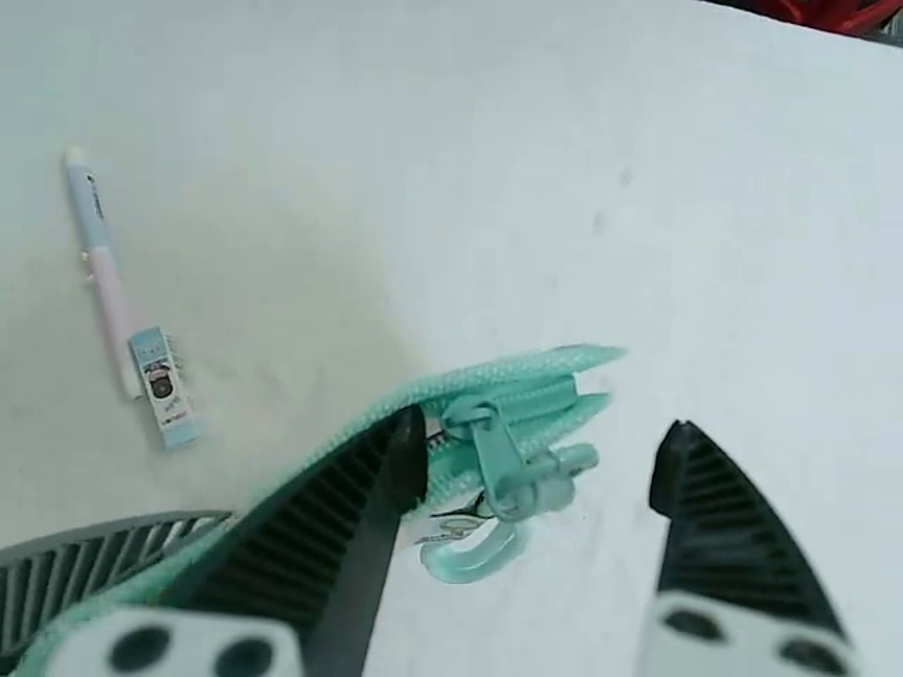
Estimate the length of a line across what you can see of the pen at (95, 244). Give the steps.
Actual size ≈ 13.3 cm
Opposite edges: (71, 148), (135, 398)
Size in pixels = √((135 − 71)² + (398 − 148)²) = 258 px
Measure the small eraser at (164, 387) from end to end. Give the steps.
Actual size ≈ 5.7 cm
Opposite edges: (145, 331), (184, 441)
Size in pixels = √((184 − 145)² + (441 − 331)²) = 117 px
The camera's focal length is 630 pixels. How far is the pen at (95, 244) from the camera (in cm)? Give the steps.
Distance from the camera = focal length × actual size / size in pixels = 630 × 13.3 / 258 = 32.5 cm
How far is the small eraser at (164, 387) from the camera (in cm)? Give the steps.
Distance from the camera = focal length × actual size / size in pixels = 630 × 5.7 / 117 = 30.7 cm
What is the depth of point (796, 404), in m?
0.319
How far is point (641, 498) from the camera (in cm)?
31.3
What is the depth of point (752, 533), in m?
0.108
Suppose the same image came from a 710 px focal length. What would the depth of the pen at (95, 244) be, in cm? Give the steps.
Distance from the camera = focal length × actual size / size in pixels = 710 × 13.3 / 258 = 36.6 cm
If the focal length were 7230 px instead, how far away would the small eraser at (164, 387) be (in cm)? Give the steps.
Distance from the camera = focal length × actual size / size in pixels = 7230 × 5.7 / 117 = 352.2 cm
